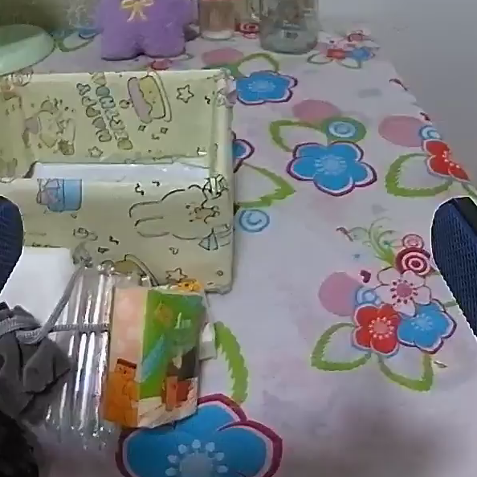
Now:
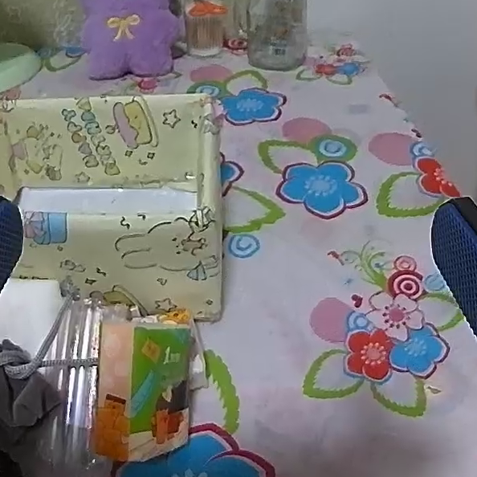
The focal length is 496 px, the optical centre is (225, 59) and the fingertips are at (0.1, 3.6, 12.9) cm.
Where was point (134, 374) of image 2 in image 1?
[146, 338]
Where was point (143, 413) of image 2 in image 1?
[153, 378]
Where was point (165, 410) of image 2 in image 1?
[175, 377]
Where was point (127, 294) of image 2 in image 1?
[139, 263]
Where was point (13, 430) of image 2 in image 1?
[21, 396]
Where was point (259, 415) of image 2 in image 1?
[267, 385]
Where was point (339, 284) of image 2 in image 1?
[347, 259]
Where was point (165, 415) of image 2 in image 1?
[174, 382]
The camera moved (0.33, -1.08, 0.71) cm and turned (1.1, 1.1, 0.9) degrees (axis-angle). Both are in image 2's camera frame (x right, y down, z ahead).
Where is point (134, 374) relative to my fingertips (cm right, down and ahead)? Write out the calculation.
Match in image 1: (146, 338)
Lens distortion: too large to triangulate
Estimated depth ≈ 19.1 cm
Right of the camera ≈ -4.2 cm
Down from the camera ≈ 14.4 cm
Offset = (right, down, depth) − fingertips = (-4.2, 14.4, 19.1) − (0.1, 3.6, 12.9) = (-4.3, 10.8, 6.2) cm
Would closing now pinch that exact spot? no
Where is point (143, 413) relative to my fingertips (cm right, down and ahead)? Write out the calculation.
Match in image 1: (153, 378)
Lens distortion: too large to triangulate
Estimated depth ≈ 18.4 cm
Right of the camera ≈ -3.8 cm
Down from the camera ≈ 16.3 cm
Offset = (right, down, depth) − fingertips = (-3.8, 16.3, 18.4) − (0.1, 3.6, 12.9) = (-3.9, 12.7, 5.5) cm
Would closing now pinch that exact spot? no
